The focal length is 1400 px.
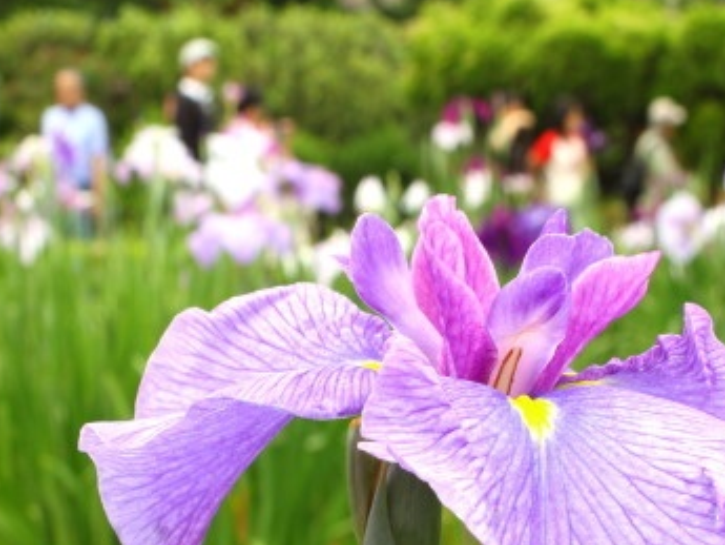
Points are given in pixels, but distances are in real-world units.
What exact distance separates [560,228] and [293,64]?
58.5 feet

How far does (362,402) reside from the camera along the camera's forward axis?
517mm

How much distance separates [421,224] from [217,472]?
123mm

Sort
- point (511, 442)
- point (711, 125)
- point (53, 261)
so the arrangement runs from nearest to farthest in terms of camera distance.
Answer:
point (511, 442), point (53, 261), point (711, 125)

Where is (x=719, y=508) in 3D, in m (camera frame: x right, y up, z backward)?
(0.12, -0.08, -0.47)

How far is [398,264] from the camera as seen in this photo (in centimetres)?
55

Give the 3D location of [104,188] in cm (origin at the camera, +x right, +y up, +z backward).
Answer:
(-72, 23, -387)

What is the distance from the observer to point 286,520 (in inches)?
102

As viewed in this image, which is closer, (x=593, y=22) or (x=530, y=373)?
(x=530, y=373)

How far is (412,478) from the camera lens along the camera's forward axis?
49 centimetres

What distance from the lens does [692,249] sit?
4.42 meters

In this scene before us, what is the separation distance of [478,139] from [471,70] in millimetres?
9844

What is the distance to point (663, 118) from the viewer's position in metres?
9.43

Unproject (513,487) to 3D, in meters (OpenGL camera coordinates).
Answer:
(0.05, -0.07, -0.46)

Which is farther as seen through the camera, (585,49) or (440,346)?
(585,49)

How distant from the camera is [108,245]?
3.76 meters

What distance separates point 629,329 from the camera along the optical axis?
3305 mm

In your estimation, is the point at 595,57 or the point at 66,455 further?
the point at 595,57

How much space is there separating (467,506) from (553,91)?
57.2 ft

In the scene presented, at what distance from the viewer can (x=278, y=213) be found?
3914mm

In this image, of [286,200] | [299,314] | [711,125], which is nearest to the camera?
[299,314]

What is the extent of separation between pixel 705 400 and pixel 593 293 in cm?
6

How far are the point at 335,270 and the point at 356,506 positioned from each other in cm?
261
